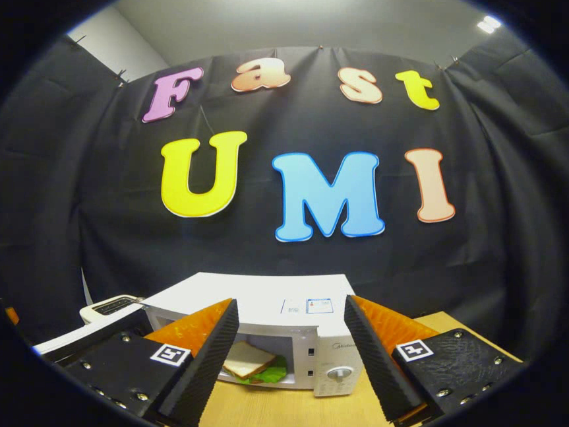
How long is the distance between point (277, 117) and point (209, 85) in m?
0.359

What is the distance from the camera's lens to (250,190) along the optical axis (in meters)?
0.632

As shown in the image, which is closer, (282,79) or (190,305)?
(190,305)

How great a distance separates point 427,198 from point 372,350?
2.315ft

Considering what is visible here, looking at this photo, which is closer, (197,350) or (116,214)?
(197,350)

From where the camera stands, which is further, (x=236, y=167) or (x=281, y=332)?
(x=236, y=167)

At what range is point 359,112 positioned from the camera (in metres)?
0.649

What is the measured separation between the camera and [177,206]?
2.065ft

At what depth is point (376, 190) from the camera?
623mm

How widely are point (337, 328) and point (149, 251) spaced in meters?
0.669

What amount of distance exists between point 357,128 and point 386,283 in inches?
23.48

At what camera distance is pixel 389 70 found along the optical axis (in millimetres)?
659

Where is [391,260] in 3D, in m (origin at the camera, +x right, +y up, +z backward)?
(0.342, -0.170, -0.598)

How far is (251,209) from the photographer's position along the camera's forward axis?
0.627 metres

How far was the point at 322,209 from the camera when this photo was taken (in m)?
0.622

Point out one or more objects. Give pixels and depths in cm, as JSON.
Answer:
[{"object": "microwave", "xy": [287, 313], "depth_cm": 30.9}]

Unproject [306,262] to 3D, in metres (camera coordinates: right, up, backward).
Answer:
(0.064, -0.167, -0.610)

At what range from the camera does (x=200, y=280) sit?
0.492m
